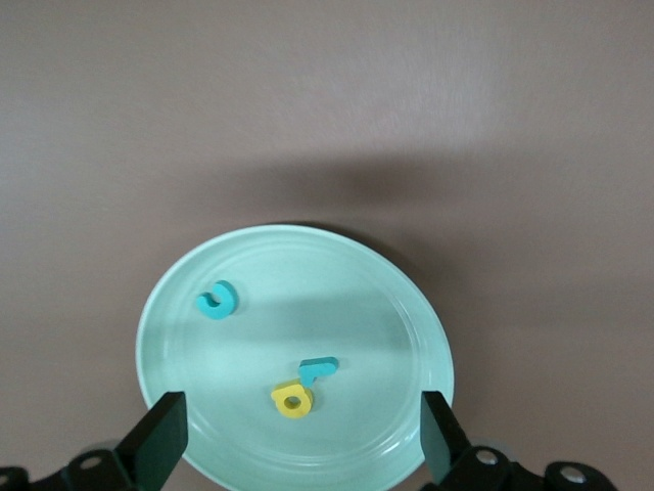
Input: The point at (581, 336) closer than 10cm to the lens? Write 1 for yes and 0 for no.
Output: 0
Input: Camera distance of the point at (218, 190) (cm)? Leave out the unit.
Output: 24.1
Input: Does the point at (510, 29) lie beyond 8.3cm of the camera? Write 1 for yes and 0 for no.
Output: 1
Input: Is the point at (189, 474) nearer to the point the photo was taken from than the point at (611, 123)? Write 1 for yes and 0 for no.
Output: 0
